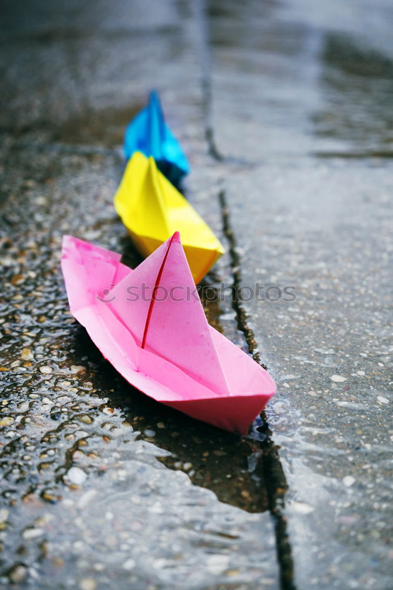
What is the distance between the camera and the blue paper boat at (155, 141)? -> Approximately 66 centimeters.
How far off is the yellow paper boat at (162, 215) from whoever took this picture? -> Roughly 55 centimeters from the viewpoint.
